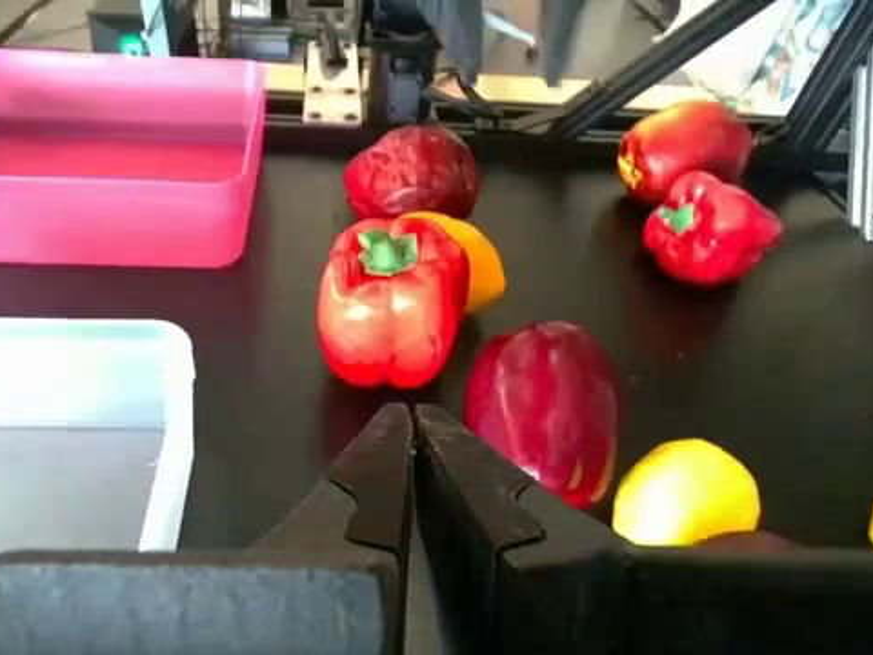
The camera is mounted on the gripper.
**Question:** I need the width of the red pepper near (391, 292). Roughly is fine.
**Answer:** 3 in.

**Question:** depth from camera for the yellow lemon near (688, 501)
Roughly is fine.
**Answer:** 9 in.

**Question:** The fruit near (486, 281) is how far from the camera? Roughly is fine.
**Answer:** 13 in.

